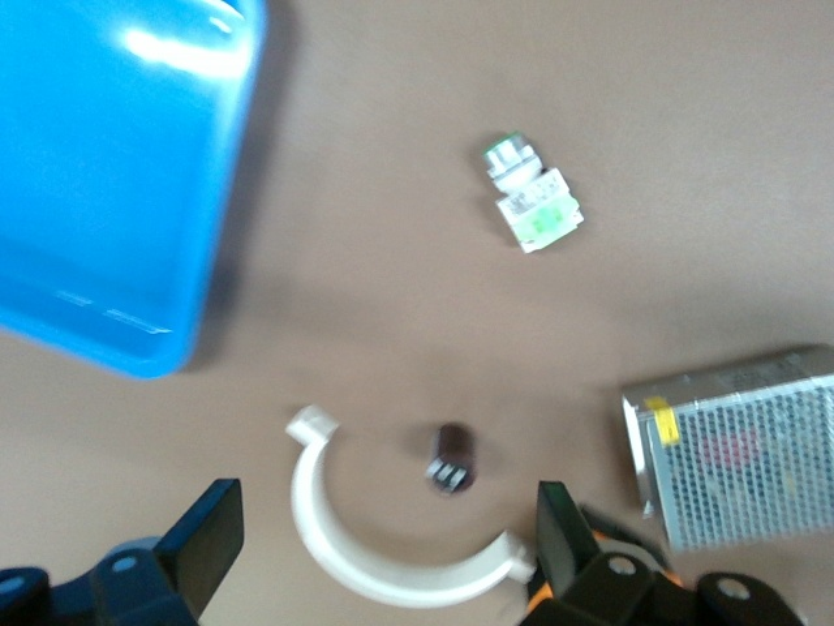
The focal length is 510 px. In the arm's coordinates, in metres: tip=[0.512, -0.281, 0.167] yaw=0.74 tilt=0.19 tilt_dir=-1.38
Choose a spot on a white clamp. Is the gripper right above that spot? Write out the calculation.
White clamp: pixel (355, 565)
Spot straight below the gripper: (431, 346)
Gap right in the image ≈ -0.057 m
Gap up in the image ≈ -0.168 m
Image right, in the arm's axes = (cos(yaw), sin(yaw)) = (cos(0.74), sin(0.74)) = (0.738, 0.674)
Image up, in the arm's axes = (-sin(yaw), cos(yaw)) = (-0.674, 0.738)
Move = gap right × image right + gap up × image up = -0.057 × (0.738, 0.674) + (-0.168) × (-0.674, 0.738) = (0.071, -0.162) m
New position = tip + move = (0.512, -0.281) + (0.071, -0.162) = (0.583, -0.443) m
Distance to move = √(0.071² + (-0.162)²) = 0.177 m
Lined up (within 0.02 m)? 0.177 ≥ 0.02, so no
